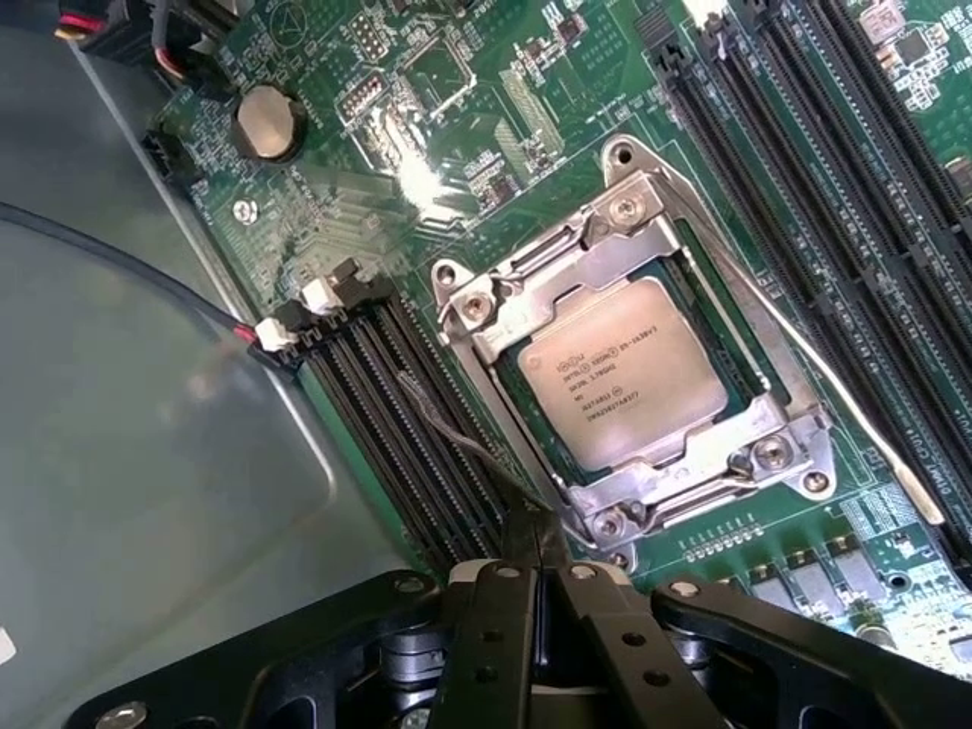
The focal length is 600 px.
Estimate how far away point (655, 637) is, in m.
0.085
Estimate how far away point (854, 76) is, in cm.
12.6
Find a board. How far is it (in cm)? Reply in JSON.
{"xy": [378, 181], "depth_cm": 17.0}
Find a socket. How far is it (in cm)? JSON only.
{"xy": [638, 204], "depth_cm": 14.1}
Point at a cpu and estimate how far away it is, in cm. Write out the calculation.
Position in the image: (629, 372)
Endpoints: (546, 415), (694, 332)
Apparent size = √((694 − 546)² + (415 − 332)²) = 170 px
Actual size ≈ 4.3 cm
Depth = focal length × actual size ÷ apparent size = 600 × 4.3 ÷ 170 = 15.2 cm
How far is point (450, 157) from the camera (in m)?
0.161
